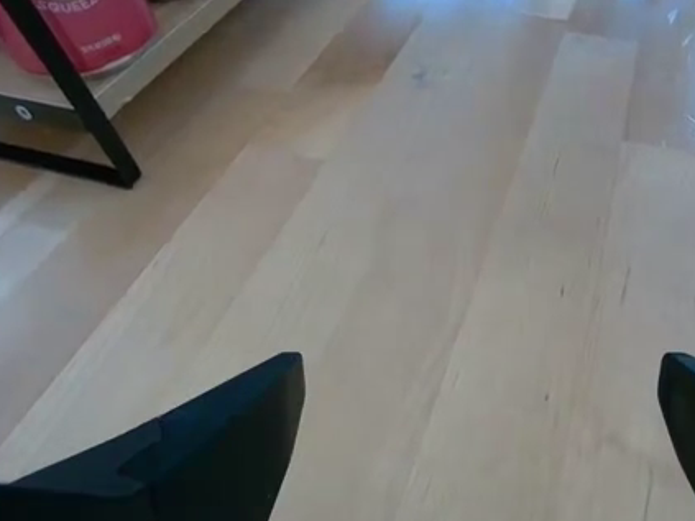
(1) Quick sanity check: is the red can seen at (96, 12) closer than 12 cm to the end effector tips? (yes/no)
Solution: No
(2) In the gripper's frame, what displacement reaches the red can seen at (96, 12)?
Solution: Left by 14.8 cm / up by 8.6 cm / forward by 14.6 cm
